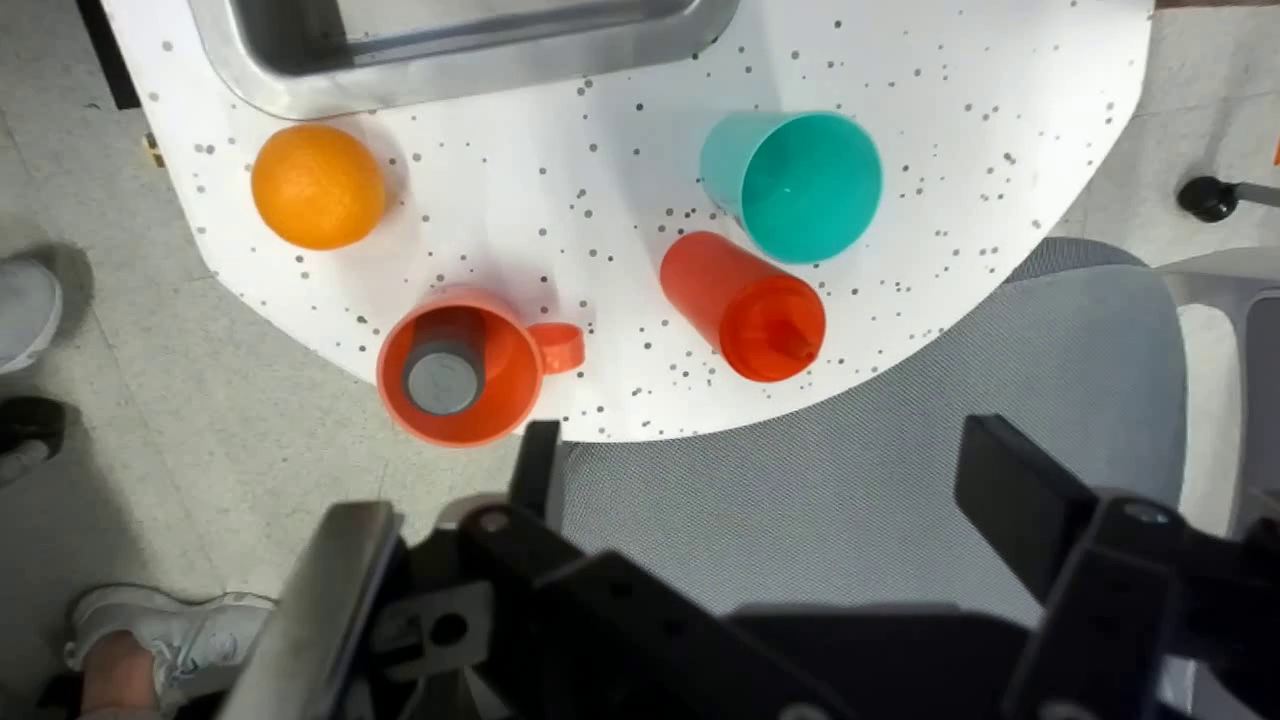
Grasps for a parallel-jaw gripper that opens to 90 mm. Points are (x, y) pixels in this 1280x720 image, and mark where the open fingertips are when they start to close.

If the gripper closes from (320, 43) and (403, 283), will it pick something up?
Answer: No

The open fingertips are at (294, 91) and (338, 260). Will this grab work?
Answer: Yes

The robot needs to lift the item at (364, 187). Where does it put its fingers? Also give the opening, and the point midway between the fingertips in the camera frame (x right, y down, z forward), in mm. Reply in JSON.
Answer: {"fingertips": [[256, 103], [396, 246]], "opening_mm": 63, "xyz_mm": [-107, -63, 256]}

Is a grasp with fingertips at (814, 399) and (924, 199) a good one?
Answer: No

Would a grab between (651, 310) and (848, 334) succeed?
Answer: Yes

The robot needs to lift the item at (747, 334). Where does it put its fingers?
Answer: [[685, 211], [908, 204]]

